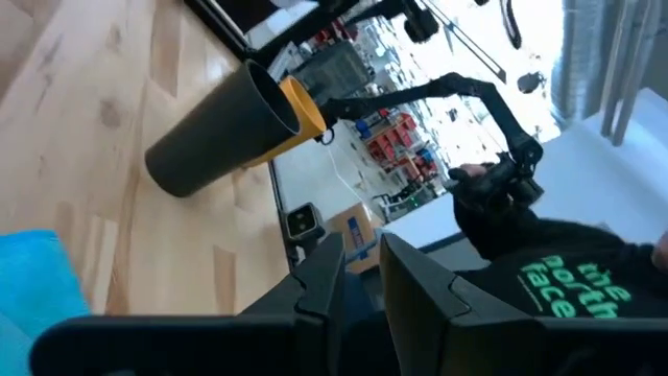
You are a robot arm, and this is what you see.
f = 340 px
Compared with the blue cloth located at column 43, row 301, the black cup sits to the right in the photo.
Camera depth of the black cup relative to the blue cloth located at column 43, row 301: farther.
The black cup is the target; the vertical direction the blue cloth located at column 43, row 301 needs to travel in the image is up.
